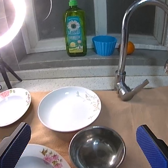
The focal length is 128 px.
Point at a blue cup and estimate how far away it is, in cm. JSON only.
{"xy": [104, 45], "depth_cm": 50.3}
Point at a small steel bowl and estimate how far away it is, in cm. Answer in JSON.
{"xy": [97, 150], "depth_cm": 25.7}
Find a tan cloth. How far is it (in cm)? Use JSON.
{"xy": [154, 114], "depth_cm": 33.7}
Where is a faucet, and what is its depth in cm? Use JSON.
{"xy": [126, 45], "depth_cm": 33.7}
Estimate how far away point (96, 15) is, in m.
0.527
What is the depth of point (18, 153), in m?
0.080
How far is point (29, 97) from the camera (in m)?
0.391
